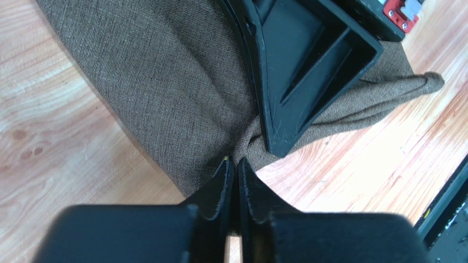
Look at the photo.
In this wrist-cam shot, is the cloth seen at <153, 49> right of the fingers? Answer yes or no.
No.
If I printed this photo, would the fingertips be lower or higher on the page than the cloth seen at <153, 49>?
Lower.
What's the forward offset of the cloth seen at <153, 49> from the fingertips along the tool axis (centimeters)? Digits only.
4.2
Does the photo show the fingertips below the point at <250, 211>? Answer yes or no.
No.
